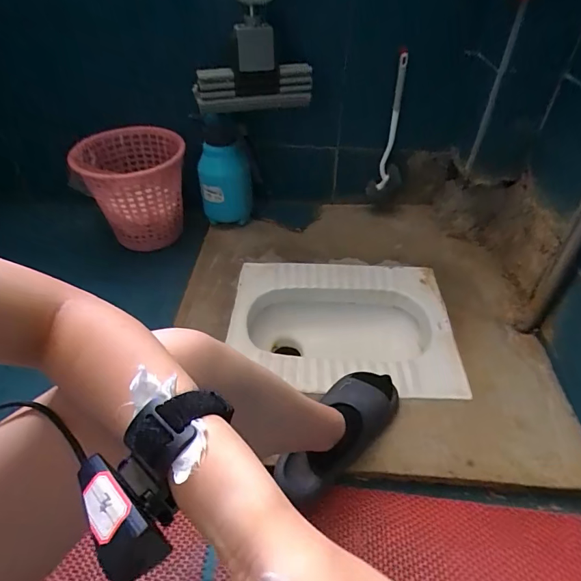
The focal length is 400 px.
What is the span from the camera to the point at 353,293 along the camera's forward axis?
3.253 ft

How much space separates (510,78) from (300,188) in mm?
574

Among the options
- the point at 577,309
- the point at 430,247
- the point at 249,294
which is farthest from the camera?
the point at 430,247

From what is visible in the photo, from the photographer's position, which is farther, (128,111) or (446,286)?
(128,111)

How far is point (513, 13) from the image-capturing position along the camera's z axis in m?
0.76

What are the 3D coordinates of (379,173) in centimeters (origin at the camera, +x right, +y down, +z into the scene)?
(25.3, -33.3, 114.2)

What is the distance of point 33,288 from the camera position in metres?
0.28

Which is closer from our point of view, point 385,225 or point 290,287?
point 290,287

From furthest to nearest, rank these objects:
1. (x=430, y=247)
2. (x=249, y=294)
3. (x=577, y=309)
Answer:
1. (x=430, y=247)
2. (x=249, y=294)
3. (x=577, y=309)

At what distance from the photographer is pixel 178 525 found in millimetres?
621

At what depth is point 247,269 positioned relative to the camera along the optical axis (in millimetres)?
1043

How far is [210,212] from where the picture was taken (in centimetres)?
113.6

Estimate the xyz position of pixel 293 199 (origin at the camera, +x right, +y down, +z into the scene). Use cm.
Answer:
(0.9, -27.3, 120.4)

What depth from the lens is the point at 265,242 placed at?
109.7cm

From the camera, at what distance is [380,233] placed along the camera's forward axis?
1155 millimetres

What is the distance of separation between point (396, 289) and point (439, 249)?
21.7 cm

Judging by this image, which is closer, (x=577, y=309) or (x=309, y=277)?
(x=577, y=309)

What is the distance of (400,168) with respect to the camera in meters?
1.14

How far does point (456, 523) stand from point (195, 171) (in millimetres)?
967

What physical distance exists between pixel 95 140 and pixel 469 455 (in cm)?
112.0

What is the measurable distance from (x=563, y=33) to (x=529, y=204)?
0.34 m

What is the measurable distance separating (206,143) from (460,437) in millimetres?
896

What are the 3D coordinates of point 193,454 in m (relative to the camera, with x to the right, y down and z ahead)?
(-0.051, 0.087, 0.212)
